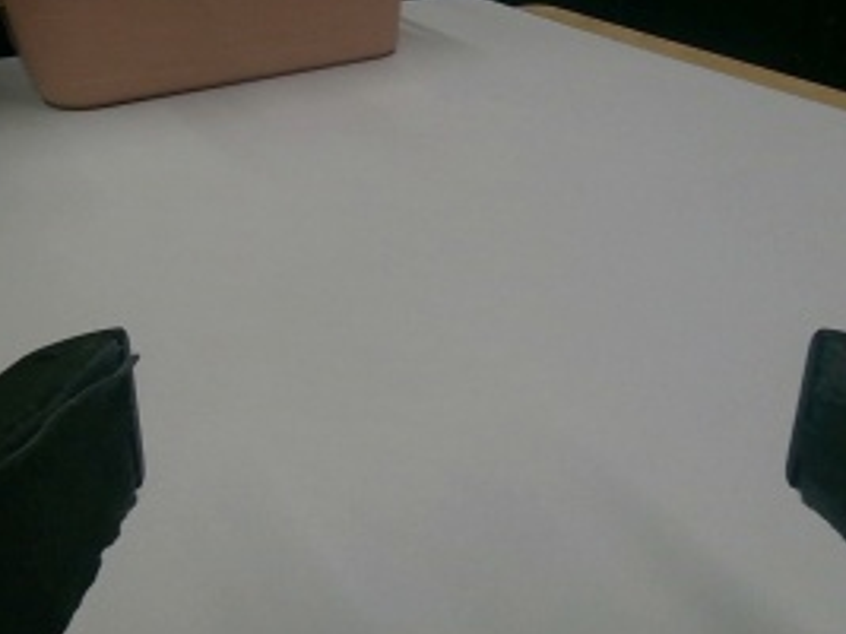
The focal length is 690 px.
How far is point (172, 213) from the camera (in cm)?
30.3
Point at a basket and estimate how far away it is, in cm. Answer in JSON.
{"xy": [213, 4], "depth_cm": 41.1}
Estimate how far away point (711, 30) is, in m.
1.451
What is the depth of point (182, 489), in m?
0.179
